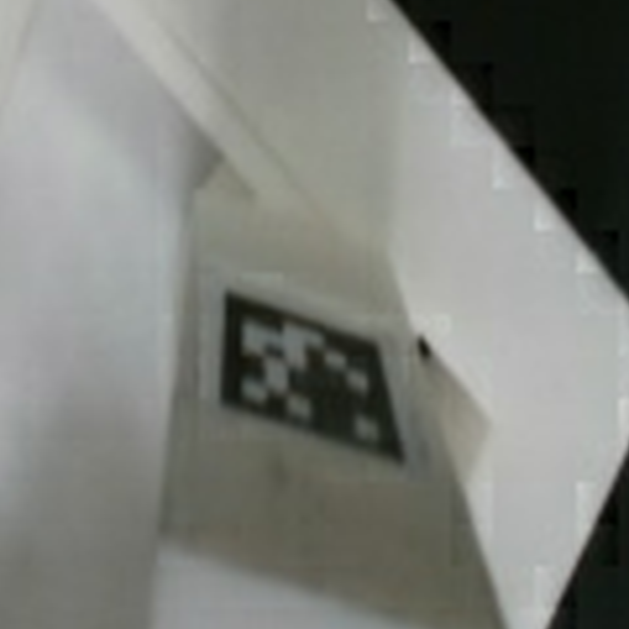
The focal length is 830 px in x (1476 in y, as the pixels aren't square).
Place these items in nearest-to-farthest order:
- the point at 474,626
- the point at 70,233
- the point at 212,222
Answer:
the point at 474,626, the point at 212,222, the point at 70,233

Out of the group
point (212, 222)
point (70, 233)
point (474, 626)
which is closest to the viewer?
point (474, 626)

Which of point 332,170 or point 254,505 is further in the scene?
point 332,170

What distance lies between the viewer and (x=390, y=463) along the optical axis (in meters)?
0.084

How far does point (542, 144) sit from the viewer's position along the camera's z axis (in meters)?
0.153

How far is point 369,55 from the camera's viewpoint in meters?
0.117

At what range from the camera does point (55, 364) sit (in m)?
0.148

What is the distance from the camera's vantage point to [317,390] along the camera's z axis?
0.292 ft

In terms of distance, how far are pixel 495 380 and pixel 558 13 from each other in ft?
0.144

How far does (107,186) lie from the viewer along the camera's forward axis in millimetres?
143

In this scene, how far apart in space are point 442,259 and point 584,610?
69mm

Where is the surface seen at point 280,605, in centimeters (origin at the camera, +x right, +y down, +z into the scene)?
(-0.3, 1.3, 6.5)

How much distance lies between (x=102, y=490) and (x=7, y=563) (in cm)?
2.0

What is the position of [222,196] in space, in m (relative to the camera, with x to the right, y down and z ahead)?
(-0.014, -0.010, 0.123)

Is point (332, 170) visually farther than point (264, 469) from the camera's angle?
Yes

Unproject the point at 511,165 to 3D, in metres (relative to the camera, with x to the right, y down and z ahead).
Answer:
(0.029, -0.012, 0.123)

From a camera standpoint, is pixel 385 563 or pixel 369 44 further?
pixel 369 44

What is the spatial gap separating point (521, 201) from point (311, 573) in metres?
0.068

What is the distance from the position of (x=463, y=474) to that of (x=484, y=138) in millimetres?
31

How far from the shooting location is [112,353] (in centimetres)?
14.8

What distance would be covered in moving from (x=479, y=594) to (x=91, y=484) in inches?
3.84

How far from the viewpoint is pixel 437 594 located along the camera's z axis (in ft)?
0.233

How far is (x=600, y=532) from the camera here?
0.169 metres
